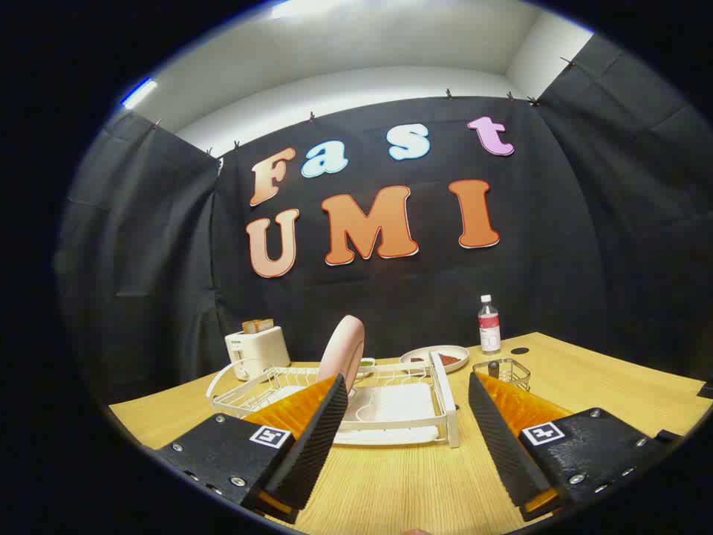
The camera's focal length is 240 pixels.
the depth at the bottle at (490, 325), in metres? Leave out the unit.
0.585

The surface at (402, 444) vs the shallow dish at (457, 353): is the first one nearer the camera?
yep

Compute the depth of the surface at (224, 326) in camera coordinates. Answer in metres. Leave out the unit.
1.034

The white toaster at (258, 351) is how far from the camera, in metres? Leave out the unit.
0.613

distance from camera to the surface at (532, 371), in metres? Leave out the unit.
0.380

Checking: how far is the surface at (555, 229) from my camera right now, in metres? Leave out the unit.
0.707

